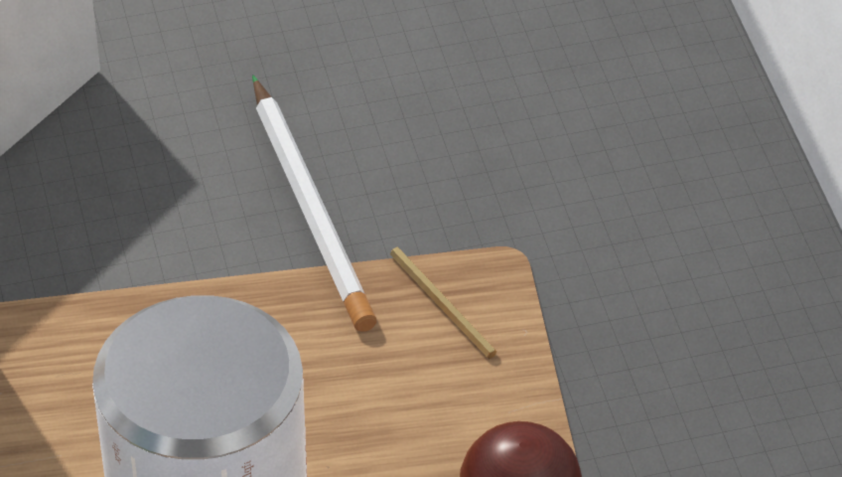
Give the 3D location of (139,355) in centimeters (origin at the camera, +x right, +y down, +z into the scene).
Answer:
(-8.9, 3.7, 88.3)

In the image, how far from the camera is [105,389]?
34.42 inches

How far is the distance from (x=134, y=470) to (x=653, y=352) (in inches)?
9.71

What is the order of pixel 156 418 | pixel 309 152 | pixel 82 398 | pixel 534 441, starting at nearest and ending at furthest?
pixel 156 418
pixel 534 441
pixel 82 398
pixel 309 152

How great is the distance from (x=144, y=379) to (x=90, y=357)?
0.17 metres

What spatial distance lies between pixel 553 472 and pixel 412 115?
21.8 cm

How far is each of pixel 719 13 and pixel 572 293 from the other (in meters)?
0.17

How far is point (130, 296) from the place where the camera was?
106.0 cm

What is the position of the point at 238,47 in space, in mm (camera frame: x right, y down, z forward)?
(-75, -79, 1153)

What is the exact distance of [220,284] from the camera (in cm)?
106.4

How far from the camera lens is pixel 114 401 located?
870 mm

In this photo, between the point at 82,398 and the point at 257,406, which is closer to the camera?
the point at 257,406

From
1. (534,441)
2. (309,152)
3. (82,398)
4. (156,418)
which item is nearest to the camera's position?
(156,418)

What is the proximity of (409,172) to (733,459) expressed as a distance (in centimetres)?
18.4

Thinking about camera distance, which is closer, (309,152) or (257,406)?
(257,406)

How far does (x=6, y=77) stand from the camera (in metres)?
1.09

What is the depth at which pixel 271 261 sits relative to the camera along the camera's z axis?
1074mm

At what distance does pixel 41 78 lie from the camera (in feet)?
3.63

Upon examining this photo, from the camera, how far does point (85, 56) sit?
1.13 meters

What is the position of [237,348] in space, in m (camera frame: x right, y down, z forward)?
(-0.058, 0.035, 0.885)

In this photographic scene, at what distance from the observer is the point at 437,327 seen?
3.447 feet

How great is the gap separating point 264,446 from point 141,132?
0.28m

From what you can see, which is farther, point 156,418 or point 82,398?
point 82,398
